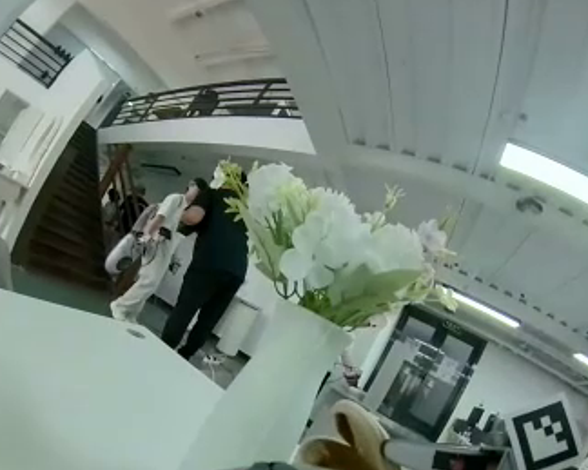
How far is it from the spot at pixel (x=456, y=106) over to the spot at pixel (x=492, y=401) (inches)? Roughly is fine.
158
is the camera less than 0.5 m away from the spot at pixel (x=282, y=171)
yes
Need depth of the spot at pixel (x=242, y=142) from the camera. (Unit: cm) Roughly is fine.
343
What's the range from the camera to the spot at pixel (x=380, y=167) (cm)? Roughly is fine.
268
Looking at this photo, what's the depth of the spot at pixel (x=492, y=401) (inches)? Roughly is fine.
125
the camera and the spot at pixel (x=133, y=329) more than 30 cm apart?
yes
